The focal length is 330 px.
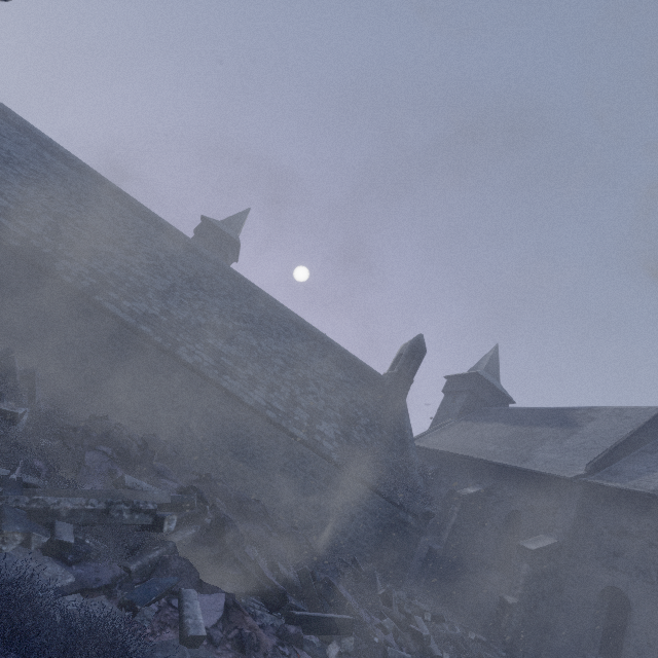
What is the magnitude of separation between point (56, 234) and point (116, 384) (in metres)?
6.60

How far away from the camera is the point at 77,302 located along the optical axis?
37.2ft

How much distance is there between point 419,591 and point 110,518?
1450 centimetres

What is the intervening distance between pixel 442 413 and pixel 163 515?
27.3 m

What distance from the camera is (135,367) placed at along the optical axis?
37.5ft

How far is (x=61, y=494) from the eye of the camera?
14.0 feet

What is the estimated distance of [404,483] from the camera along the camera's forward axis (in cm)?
1413

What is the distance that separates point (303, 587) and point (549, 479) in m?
13.2

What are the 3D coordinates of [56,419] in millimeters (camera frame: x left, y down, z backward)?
(5393, 1798, -6500)

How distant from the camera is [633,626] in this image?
9695 millimetres

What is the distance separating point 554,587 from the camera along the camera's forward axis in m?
11.6

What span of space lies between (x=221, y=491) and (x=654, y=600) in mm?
12924

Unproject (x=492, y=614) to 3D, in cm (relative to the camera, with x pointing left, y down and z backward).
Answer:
(-637, 1108, -1278)

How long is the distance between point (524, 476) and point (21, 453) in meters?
17.9

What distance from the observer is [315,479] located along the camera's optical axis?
1240 centimetres

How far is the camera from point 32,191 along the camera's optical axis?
14.0 m

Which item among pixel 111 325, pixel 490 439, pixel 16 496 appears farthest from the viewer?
pixel 490 439

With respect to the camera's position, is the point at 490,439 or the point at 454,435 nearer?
the point at 490,439

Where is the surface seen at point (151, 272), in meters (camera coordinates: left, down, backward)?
(7.86, -2.48, -14.59)

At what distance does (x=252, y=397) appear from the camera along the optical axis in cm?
1248

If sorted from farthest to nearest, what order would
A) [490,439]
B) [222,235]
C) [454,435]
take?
[222,235] > [454,435] > [490,439]

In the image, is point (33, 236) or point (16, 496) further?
point (33, 236)

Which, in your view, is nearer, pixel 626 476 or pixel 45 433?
pixel 45 433
